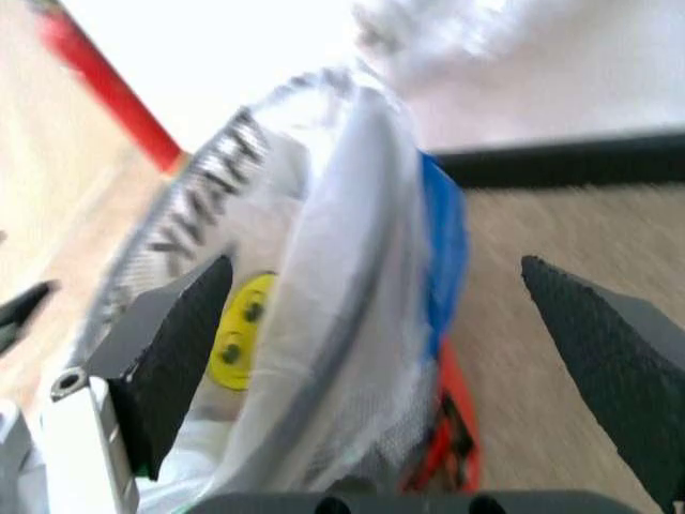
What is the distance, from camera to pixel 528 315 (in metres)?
0.347

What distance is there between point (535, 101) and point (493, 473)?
0.269 metres

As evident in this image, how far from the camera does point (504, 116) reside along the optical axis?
372 mm

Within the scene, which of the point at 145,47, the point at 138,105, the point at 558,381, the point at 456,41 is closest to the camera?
the point at 456,41

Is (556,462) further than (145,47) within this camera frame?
No

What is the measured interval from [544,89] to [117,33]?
742 mm

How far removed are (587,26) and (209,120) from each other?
0.645 meters

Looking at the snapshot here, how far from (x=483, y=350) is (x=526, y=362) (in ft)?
0.134

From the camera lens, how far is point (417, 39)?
245 millimetres

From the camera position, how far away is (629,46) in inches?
10.79

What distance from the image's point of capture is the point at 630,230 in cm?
32.6

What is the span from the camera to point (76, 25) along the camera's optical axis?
740mm

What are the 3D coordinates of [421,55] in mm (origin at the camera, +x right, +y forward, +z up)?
(59, 248, 110)

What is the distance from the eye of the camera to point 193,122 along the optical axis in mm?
753

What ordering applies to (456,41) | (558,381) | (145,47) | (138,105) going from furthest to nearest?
1. (138,105)
2. (145,47)
3. (558,381)
4. (456,41)

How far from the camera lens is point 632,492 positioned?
25.7cm

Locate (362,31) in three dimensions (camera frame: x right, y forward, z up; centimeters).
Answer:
(1.7, 26.0, 12.9)

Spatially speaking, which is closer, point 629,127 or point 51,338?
point 629,127

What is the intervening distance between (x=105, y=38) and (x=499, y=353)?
0.836 m

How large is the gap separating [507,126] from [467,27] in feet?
0.578

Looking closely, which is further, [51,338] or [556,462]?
[51,338]

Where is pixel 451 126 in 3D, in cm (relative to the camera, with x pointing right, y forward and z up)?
(13.6, 42.2, 12.1)

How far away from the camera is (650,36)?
265mm
